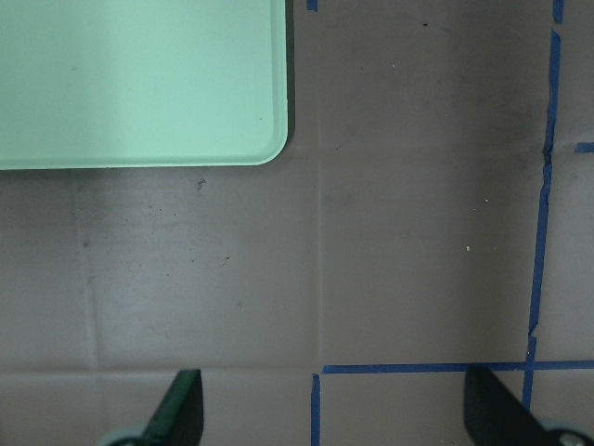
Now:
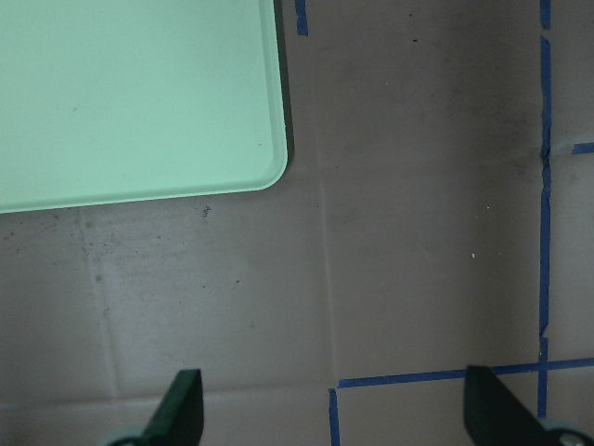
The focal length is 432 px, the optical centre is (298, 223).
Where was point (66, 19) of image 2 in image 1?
out of view
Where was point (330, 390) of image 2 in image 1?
[314, 375]
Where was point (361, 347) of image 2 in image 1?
[348, 334]
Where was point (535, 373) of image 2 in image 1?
[521, 372]
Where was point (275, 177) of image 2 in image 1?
[273, 154]
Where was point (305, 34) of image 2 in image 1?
[315, 10]
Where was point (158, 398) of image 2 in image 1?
[138, 372]
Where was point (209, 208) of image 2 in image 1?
[204, 180]
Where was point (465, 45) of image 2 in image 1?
[475, 34]
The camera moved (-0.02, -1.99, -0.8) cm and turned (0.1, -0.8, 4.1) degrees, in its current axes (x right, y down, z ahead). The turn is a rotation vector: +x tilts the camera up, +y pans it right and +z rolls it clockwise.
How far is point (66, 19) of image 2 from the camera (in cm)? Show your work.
Same point in image 1: out of view, so can't triangulate
Depth ≈ 41.3 cm
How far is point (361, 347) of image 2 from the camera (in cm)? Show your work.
Same point in image 1: (348, 334)
Lens distortion: small
With the camera's turn undone = (348, 334) rotated by (-0.1, 0.8, -4.1) degrees = (362, 331)
Shift in y = 331 - 347 = -16 px
Pixels from centre = 331 - 223 = 108 px
Depth = (focal length * move down - pixels from centre * move ahead) / shift = (432 * (-1.99) - 108 * (-0.8)) / (-16) = (-859.68 - (-86.4)) / (-16) = -773.28 / (-16) = 48.3 cm
